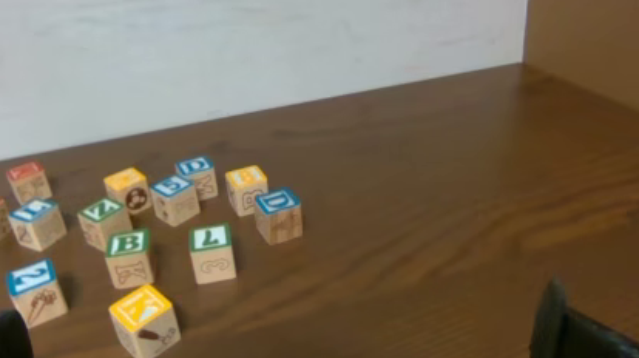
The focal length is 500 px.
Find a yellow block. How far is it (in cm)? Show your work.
Pixel: (145, 303)
Edge pixels: (119, 321), (159, 295)
Span in the image = sqrt((159 - 119)^2 + (321 - 295)^2) = 48 px
Physical span: about 2.8 cm
Depth = focal length * physical span / span in the image = 500 * 2.8 / 48 = 29.2 cm
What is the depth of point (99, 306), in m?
0.356
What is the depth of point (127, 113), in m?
0.597
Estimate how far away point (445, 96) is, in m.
0.643
